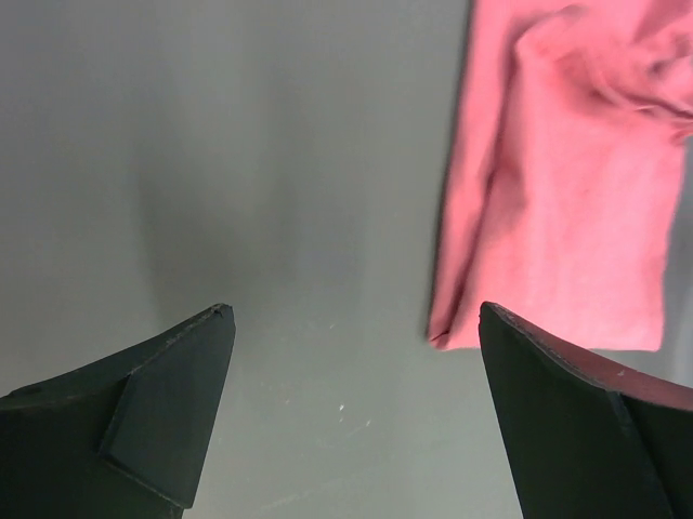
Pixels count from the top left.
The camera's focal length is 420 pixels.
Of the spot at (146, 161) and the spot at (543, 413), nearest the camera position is the spot at (543, 413).
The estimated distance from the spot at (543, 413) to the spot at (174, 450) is 0.089 m.
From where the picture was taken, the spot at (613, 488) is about 0.071 m away.
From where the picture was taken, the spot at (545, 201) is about 0.237 m away.
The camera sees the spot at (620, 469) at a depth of 0.069 m.
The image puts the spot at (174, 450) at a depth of 0.103 m.
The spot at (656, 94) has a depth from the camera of 0.287 m.
